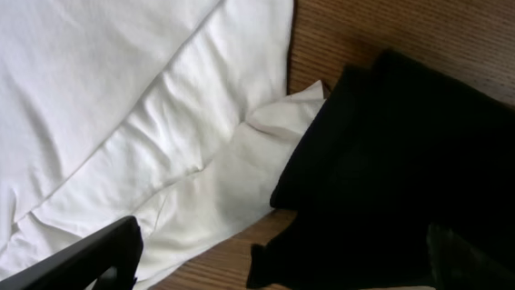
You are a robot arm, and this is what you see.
The white garment seen at (113, 100) left of the gripper?
=> Yes.
Up or down, and how much, to bring the fingers in line with the white garment seen at (113, 100) in the wrist camera picture (cm)?
=> up: 2.2
How far does the camera sit from the white garment seen at (113, 100) (cm)? Number only.
=> 14.0
